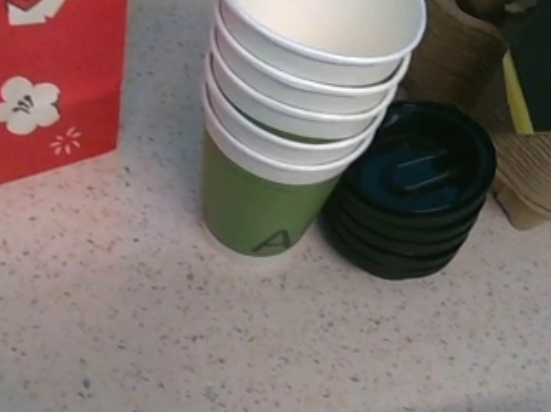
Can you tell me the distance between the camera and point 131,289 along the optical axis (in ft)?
1.235

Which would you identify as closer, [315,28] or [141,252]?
[315,28]

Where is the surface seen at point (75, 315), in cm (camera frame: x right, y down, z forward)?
(-10.8, 5.9, 36.0)

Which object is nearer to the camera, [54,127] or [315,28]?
[315,28]

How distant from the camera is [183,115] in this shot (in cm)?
46.1

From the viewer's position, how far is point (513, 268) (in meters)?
0.444

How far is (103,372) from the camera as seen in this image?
344 mm

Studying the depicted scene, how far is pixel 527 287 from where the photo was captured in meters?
0.438

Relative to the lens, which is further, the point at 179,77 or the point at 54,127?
the point at 179,77

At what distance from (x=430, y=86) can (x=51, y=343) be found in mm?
293

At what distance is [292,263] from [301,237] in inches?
0.82

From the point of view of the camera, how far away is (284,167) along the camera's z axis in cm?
30.9

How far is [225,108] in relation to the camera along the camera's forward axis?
29.6 cm

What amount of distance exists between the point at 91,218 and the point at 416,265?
0.626 feet

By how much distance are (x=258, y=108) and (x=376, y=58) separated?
0.171 feet

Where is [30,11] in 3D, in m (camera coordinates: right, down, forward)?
(-0.114, -0.090, 0.322)

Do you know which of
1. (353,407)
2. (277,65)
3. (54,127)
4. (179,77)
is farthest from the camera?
(179,77)

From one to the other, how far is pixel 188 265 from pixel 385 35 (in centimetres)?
17.6

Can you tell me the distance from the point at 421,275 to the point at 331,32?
0.160m

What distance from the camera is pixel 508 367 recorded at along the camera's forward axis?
1.306 feet

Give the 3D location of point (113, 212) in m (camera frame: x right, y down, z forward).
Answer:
(-0.096, 0.005, 0.404)

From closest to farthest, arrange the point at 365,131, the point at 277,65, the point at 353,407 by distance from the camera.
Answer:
the point at 277,65, the point at 365,131, the point at 353,407

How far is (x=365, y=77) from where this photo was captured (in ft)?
0.899
